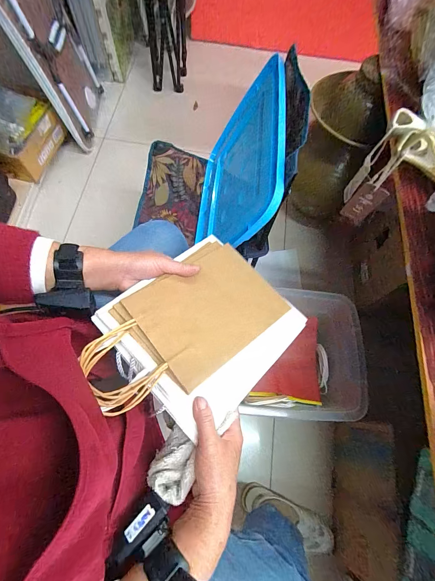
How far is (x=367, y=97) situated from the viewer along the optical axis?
0.762 m

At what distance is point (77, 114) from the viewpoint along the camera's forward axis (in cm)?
105.3

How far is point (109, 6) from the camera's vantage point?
116.9 centimetres

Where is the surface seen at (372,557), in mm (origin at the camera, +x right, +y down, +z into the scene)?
(309, 538, 548)

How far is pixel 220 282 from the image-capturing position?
1.390 feet

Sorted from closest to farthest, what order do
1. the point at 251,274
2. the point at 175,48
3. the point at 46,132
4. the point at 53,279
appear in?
the point at 53,279
the point at 251,274
the point at 46,132
the point at 175,48

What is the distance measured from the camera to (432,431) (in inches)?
15.67

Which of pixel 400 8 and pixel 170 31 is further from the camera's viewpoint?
pixel 170 31

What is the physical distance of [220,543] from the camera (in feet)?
0.873

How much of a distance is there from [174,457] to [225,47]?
201.9 centimetres

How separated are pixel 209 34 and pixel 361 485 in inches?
81.16

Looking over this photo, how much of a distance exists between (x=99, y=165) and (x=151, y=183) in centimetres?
58.2

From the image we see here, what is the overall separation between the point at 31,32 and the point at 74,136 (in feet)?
1.021

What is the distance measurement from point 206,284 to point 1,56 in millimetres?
1144

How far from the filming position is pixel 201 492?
0.290 m

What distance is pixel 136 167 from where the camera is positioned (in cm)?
122.4

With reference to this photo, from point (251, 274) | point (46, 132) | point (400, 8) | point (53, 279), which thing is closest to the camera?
point (53, 279)

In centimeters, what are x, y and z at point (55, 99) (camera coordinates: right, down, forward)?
(-59.2, -68.8, 100.6)

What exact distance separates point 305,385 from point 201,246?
21.39 inches

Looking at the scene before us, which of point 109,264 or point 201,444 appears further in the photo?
point 109,264

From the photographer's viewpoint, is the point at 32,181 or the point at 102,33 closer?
the point at 32,181

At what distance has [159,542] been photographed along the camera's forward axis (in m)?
0.276

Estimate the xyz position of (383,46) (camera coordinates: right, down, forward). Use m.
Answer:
(0.371, -0.548, 0.688)
